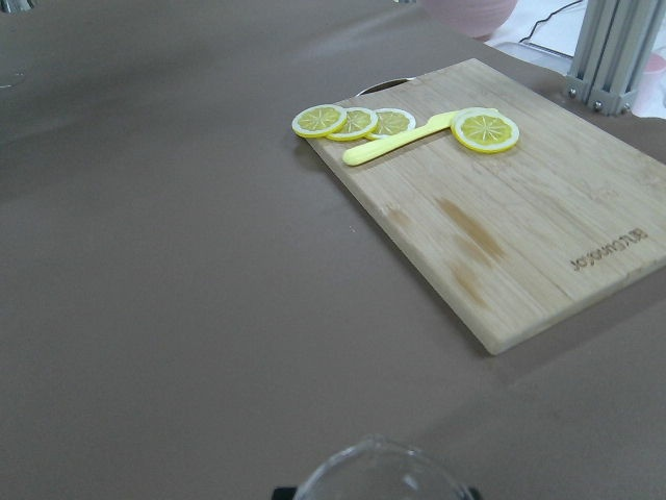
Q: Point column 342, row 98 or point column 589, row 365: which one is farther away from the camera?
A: Point column 342, row 98
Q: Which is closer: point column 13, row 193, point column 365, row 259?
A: Point column 365, row 259
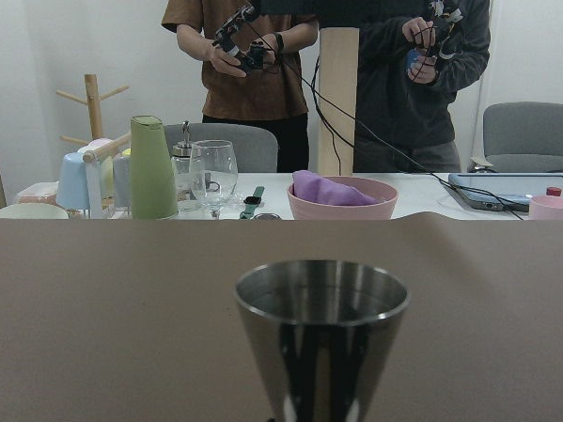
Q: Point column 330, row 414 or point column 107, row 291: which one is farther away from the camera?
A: Point column 107, row 291
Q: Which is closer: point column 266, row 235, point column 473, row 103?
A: Point column 266, row 235
